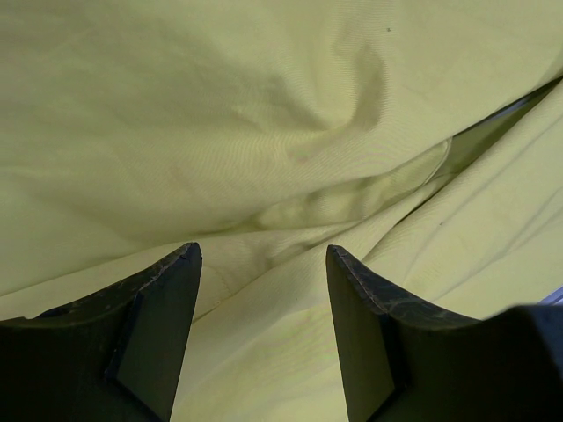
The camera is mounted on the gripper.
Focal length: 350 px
When you look at this picture and think about how far things are from the camera, which would you say is nearer, the spot at [406, 389] or the spot at [389, 58]?
Answer: The spot at [406, 389].
What depth would a depth sensor at the camera report for the spot at [487, 40] (centimeters)? A rough figure will do.
Answer: 20 cm.
The spot at [107, 316] and the spot at [306, 54]: how much farther off is the second one (centimeters)? A rough figure will do.
Answer: 11 cm.
How far away does the spot at [262, 99] sit from the point where this was shot (centimeters)? A rough figure will do.
Answer: 18 cm.
What's the distance from my viewpoint to the spot at [169, 119] (centimeters)? A rough figure will do.
Answer: 18 cm.
Give the 3D distance separating the spot at [389, 58] and the spot at [306, 54]. Answer in centimeters. A rough figure will do.
Answer: 5 cm.
How far is the spot at [406, 389] to the spot at [107, 316] (centimeters)? A rough figure will do.
Answer: 6 cm.
